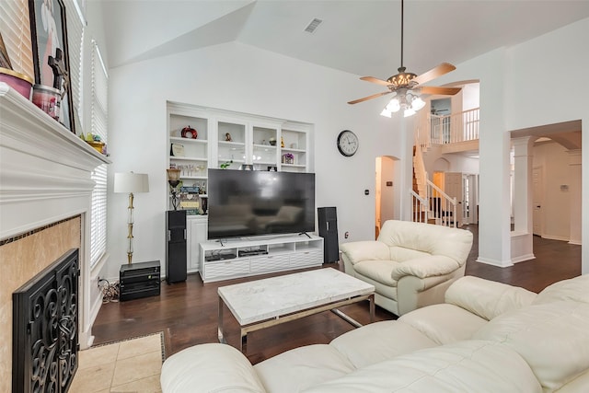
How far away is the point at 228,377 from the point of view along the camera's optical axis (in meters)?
0.88

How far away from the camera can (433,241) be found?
294cm

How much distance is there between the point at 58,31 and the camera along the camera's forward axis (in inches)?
67.1

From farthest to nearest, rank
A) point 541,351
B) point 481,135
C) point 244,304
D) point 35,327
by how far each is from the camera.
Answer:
point 481,135 → point 244,304 → point 35,327 → point 541,351

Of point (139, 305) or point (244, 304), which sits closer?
point (244, 304)

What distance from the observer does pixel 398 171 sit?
6.11 m

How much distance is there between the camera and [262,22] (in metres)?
3.86

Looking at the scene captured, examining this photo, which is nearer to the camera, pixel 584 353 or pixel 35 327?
pixel 584 353

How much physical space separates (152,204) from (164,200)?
0.16m

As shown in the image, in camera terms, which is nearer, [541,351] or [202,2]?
[541,351]

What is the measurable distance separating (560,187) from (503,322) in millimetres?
8495

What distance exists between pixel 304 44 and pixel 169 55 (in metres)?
2.05

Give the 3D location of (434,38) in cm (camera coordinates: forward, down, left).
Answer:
(427, -247, -219)

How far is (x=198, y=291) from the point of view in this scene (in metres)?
3.41

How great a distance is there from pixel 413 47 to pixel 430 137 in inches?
195

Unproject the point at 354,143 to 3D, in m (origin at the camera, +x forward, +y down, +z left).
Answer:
(5.47, -1.07, -1.21)

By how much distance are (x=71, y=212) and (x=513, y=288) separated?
2859 mm

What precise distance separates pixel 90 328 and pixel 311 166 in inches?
152

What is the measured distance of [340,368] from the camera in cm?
128

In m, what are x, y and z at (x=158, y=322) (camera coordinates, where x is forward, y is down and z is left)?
(2.62, 1.21, 1.30)

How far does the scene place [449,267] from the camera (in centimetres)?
251

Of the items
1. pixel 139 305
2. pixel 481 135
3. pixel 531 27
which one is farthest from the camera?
pixel 481 135

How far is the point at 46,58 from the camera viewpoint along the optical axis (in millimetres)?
1501
